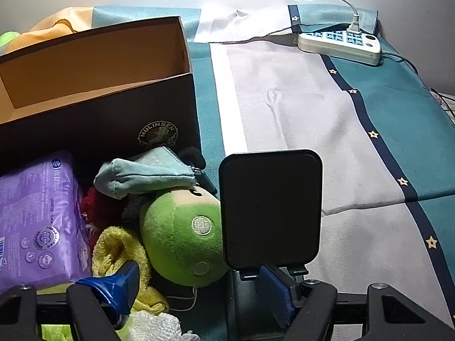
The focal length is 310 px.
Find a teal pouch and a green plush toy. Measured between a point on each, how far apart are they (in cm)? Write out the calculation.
Teal pouch: at (154, 170), depth ≈ 24.3 cm
Green plush toy: at (179, 224), depth ≈ 21.9 cm
Offset across the image ≈ 4.6 cm
Depth offset = 24.3 - 21.9 = 2.4 cm
Distance = sqrt(offset across the image^2 + depth offset^2) = sqrt(4.6^2 + 2.4^2) = 5.2 cm
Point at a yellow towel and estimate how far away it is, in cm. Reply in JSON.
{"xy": [117, 245], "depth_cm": 24.9}
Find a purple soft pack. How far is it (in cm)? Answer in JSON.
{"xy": [36, 243], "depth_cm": 22.6}
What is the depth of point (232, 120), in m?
0.405
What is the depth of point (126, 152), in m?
0.334
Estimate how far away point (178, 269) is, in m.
0.221
